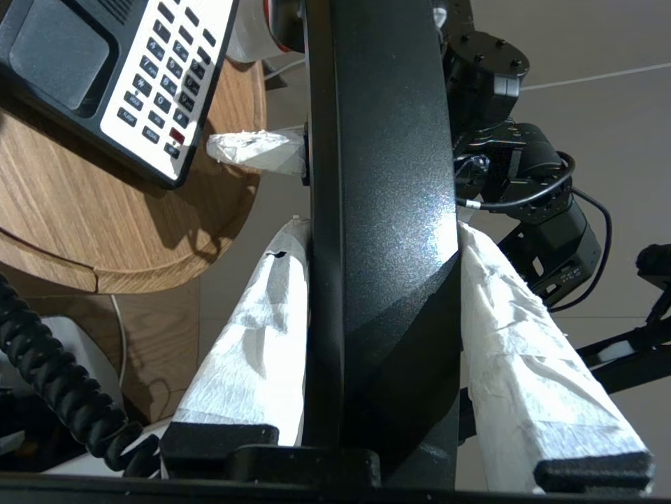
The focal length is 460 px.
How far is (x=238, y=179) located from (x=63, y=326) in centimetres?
61.7

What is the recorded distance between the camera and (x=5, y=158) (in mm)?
271

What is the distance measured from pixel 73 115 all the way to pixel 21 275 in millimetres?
101

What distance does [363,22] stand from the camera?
0.103m

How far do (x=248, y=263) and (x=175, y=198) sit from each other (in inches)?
33.63

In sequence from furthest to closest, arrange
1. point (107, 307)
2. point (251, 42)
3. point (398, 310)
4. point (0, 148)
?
point (107, 307) → point (251, 42) → point (0, 148) → point (398, 310)

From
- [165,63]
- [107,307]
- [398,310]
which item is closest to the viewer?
[398,310]

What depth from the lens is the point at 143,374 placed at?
3.789ft

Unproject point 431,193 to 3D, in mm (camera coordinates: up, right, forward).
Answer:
(13, 21, 101)

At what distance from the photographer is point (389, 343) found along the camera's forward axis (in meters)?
0.095

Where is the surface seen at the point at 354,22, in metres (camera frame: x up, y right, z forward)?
(0.051, 0.004, 0.103)

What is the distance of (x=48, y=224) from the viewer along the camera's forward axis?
0.295m

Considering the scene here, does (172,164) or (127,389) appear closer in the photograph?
(172,164)

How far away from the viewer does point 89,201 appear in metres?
0.325

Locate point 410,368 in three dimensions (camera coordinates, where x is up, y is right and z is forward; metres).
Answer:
(-0.024, 0.016, 0.095)

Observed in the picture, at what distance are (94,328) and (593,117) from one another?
113.3cm

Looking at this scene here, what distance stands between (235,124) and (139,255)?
0.206 metres

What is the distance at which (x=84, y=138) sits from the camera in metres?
0.292

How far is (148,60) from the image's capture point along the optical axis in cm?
32.6

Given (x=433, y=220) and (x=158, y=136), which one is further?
(x=158, y=136)

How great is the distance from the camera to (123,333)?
1.093 m

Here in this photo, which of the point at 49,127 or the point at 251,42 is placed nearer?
the point at 49,127

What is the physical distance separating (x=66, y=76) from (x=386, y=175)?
0.842ft
